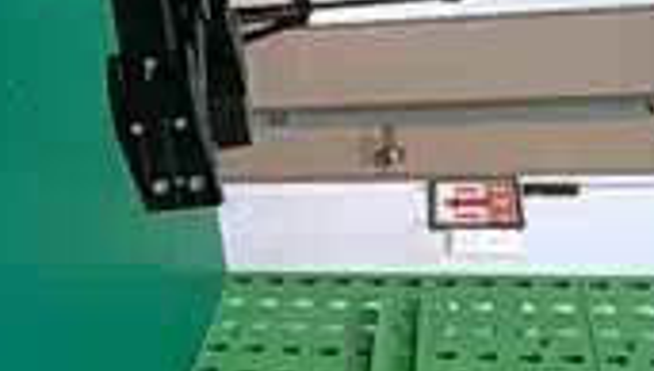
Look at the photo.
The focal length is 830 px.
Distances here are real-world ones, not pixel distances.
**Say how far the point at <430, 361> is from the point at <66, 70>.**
57.1 cm

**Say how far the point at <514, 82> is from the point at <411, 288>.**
97.5 cm

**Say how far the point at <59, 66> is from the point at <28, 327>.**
24.6 cm

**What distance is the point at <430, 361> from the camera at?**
104.8 cm

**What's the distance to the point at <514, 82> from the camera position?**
201.9 cm

